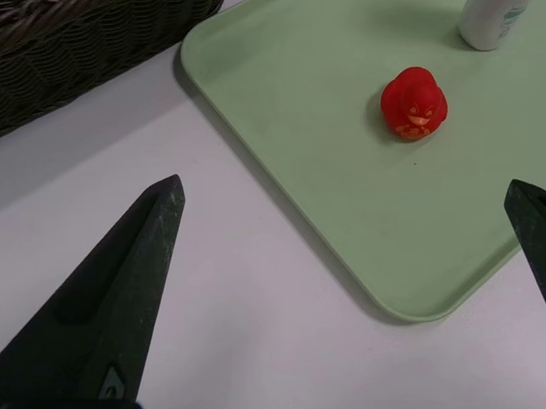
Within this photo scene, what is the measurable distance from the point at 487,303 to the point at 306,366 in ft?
0.39

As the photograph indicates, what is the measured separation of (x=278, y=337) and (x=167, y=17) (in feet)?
0.73

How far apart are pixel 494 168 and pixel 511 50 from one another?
0.11 meters

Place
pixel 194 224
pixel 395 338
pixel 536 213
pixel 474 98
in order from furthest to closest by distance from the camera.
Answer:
pixel 474 98
pixel 194 224
pixel 395 338
pixel 536 213

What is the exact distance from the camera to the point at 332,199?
11.34 inches

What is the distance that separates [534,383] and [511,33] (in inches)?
10.56

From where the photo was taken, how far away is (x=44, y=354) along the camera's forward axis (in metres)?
0.07

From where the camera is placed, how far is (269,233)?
28.2 cm

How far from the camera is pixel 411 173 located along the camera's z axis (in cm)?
29.4

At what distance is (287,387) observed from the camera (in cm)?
24.7

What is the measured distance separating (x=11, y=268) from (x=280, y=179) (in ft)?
0.57

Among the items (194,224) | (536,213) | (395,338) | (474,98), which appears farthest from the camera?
(474,98)

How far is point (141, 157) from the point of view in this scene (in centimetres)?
30.6

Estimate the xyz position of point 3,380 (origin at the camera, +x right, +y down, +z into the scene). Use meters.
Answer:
(-0.040, 0.026, 0.068)

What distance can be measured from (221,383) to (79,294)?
0.611ft

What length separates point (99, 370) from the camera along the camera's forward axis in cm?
7.4

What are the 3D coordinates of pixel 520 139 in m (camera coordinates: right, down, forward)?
(0.181, -0.048, 0.301)

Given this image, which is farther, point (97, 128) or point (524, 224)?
point (97, 128)

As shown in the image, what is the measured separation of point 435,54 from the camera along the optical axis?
332mm

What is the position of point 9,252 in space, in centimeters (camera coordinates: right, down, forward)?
(-16.3, 3.0, 28.3)

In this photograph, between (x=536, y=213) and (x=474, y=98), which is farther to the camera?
(x=474, y=98)

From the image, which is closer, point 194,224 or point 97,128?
point 194,224

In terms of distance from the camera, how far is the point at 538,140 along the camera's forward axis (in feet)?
0.99
